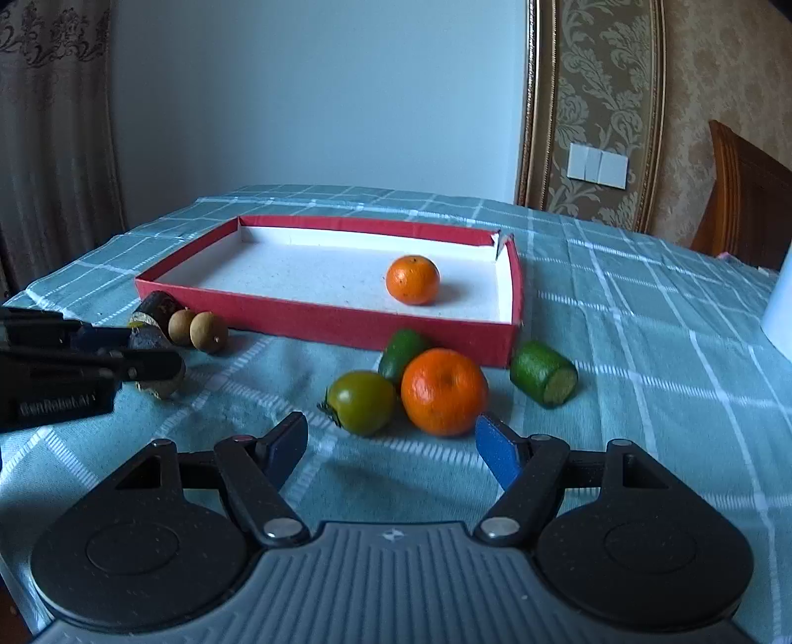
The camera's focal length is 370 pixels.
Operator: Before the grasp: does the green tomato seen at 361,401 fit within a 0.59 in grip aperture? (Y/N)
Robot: N
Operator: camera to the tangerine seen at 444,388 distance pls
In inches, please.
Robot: 6.8 in
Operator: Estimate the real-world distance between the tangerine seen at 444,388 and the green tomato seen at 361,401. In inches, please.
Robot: 1.5 in
